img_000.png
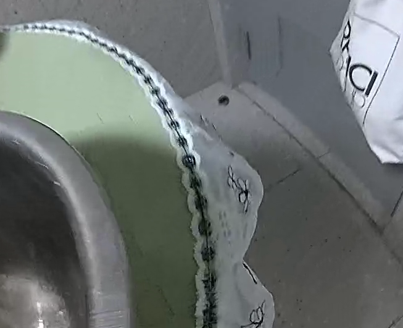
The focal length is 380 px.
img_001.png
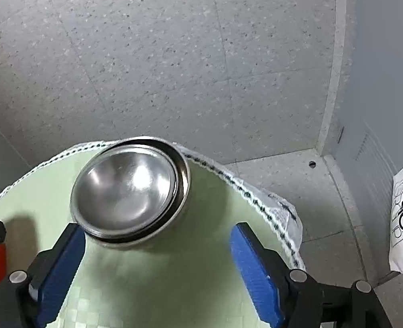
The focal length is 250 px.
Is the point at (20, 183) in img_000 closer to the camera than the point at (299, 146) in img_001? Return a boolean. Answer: true
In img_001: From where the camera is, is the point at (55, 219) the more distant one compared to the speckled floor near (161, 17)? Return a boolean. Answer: false
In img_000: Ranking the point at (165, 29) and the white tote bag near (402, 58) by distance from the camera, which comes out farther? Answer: the point at (165, 29)
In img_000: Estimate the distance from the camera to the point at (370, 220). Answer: 1.201 m
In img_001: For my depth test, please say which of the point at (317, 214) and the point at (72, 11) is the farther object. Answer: the point at (317, 214)
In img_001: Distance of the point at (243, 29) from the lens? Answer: 0.909 m
